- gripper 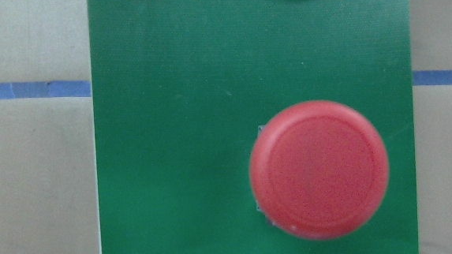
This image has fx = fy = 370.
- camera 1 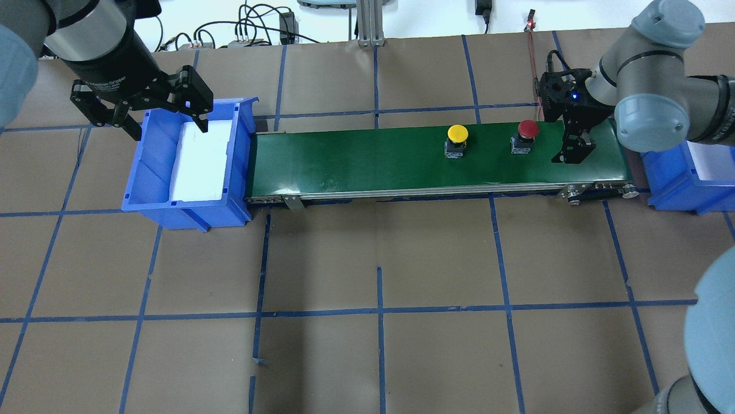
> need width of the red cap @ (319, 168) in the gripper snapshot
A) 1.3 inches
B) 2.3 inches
B) 2.3 inches
